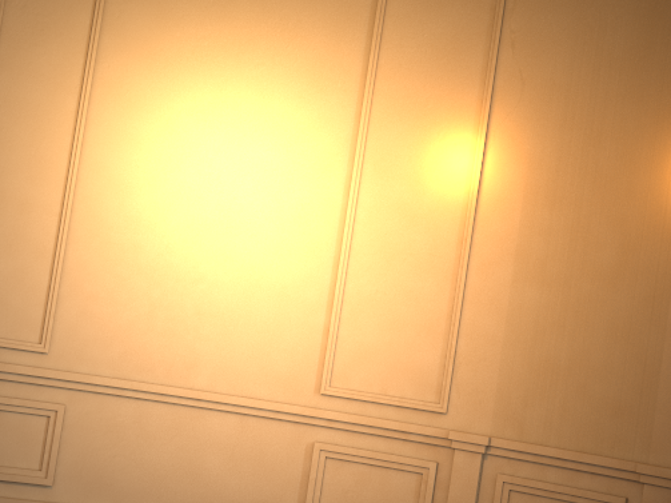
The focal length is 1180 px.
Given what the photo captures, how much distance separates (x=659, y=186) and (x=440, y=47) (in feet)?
4.77

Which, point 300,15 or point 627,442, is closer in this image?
point 627,442

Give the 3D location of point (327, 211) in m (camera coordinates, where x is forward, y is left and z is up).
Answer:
(6.61, 0.05, 0.22)

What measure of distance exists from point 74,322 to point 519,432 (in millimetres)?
2470

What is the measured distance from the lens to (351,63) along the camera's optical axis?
6690 mm

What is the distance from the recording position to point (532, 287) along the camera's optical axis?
6244 mm

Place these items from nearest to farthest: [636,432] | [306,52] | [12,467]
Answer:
[636,432], [12,467], [306,52]

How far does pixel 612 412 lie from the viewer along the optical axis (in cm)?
592

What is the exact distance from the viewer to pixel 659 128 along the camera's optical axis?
6.04 meters

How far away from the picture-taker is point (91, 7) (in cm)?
655

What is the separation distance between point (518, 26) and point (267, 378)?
236cm

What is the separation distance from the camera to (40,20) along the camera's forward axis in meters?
6.44

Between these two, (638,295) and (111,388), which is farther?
(111,388)

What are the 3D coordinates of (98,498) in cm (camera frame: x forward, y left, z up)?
(641, 130, -136)

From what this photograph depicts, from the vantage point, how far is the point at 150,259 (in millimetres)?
6552

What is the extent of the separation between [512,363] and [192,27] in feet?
8.45

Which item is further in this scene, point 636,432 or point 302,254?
point 302,254

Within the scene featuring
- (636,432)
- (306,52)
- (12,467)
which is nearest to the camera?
(636,432)

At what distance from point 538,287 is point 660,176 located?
83 cm

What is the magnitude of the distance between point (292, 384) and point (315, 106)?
1567 millimetres

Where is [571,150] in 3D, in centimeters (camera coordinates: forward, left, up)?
(626, -123, 53)

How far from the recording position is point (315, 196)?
663cm

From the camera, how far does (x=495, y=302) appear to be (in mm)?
6312
